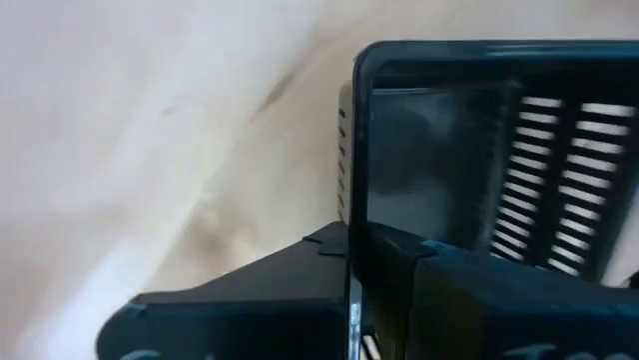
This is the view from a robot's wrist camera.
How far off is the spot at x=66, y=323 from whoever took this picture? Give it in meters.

0.195 m, roughly.

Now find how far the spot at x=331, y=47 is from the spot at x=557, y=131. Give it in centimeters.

I get 10.8 cm.

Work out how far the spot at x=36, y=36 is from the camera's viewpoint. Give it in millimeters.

Approximately 135 mm.

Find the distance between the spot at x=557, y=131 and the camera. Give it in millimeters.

I'd estimate 143 mm.

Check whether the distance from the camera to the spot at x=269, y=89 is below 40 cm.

yes

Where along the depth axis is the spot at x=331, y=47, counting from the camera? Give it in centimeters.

I'd say 14.6 cm.

